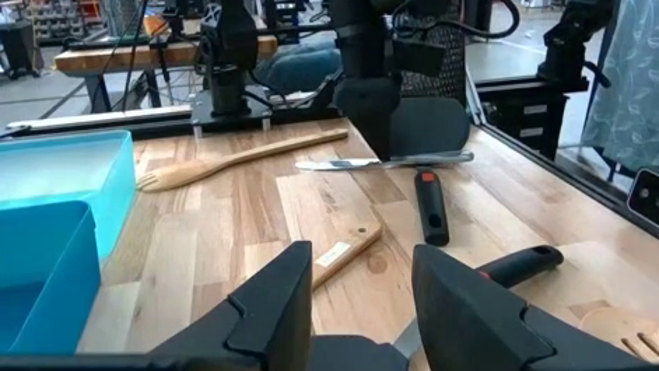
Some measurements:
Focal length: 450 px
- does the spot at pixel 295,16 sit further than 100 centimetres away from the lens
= yes
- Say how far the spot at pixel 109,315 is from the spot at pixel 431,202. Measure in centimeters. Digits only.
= 30.1
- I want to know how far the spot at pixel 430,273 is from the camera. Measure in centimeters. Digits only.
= 9.1
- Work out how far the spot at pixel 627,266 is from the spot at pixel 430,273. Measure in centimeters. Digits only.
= 36.3
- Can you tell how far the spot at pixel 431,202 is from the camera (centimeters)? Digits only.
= 44.7
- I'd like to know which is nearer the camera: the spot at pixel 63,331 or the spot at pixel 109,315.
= spot at pixel 63,331
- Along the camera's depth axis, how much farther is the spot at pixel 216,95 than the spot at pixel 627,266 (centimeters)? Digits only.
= 35.3
